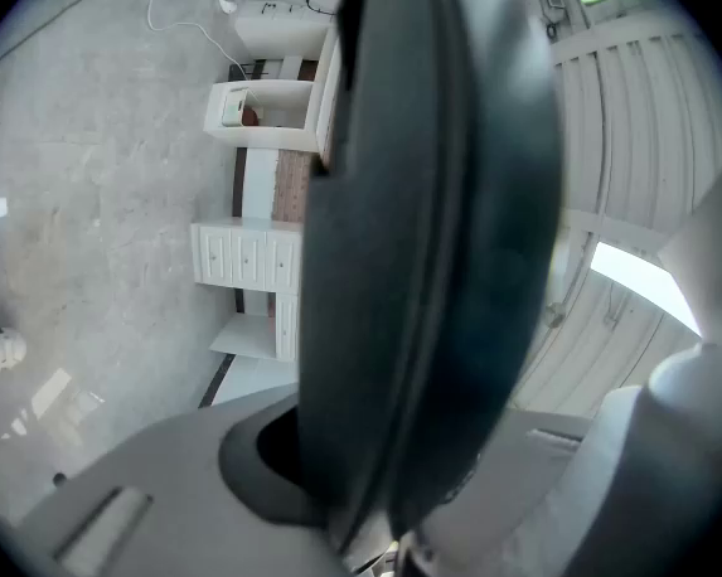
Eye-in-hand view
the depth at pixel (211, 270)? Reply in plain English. 100.7 centimetres or so.
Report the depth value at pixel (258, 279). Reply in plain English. 108.9 centimetres, roughly.
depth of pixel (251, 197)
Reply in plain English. I'd say 140.3 centimetres.
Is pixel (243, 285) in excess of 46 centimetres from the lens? Yep.
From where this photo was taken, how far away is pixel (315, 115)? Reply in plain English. 83.8 centimetres or so.
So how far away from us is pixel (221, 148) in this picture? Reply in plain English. 99.1 centimetres.
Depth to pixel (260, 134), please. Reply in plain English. 91.9 centimetres or so.
